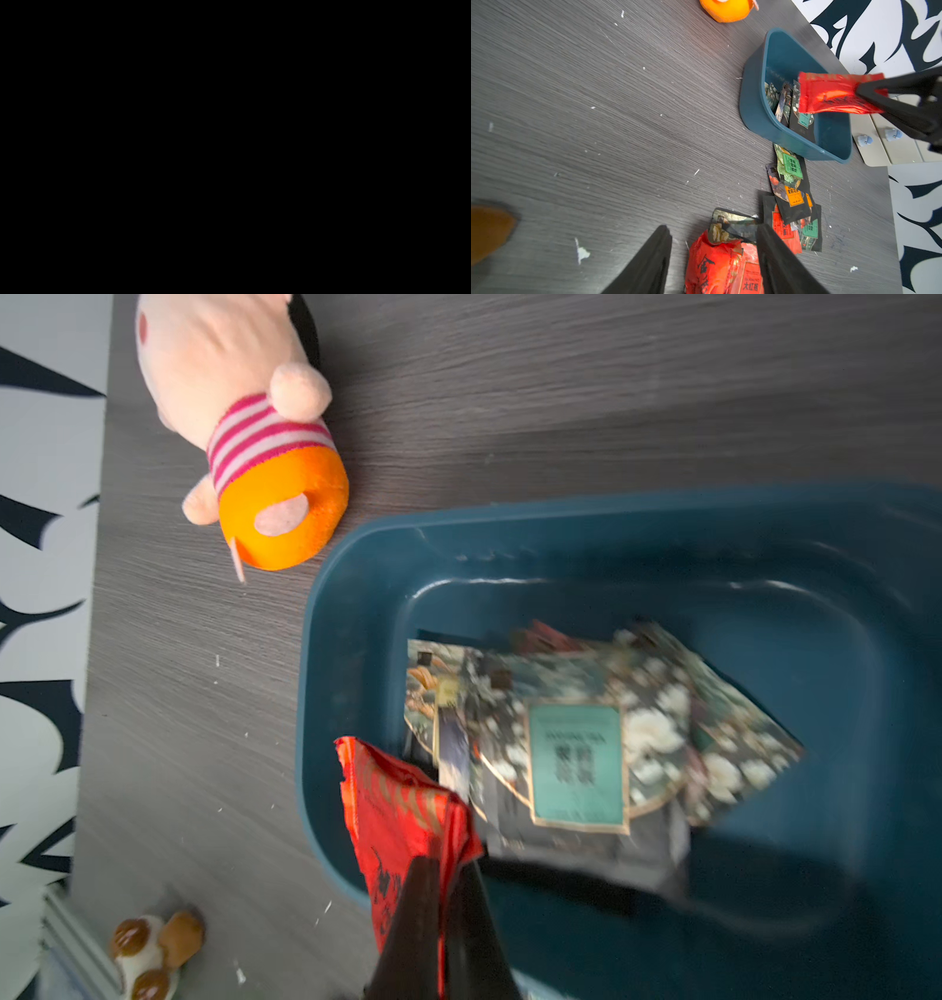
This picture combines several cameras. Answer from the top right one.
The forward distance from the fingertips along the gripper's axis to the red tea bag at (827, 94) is 15.1 centimeters.
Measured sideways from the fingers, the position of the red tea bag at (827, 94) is 15.1 centimeters right.
